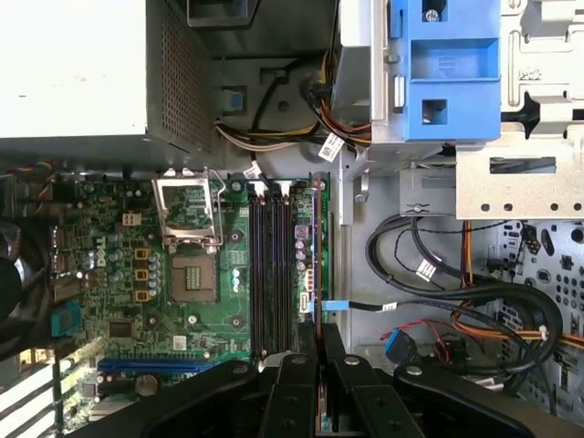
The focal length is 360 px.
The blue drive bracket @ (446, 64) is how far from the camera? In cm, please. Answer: 15.8 cm
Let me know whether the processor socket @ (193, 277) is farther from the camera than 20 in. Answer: No
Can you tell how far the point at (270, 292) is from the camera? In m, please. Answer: 0.312 m
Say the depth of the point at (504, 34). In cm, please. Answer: 16.0 cm
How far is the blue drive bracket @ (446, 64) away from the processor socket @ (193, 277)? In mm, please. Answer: 251 mm
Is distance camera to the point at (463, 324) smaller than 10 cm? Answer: No
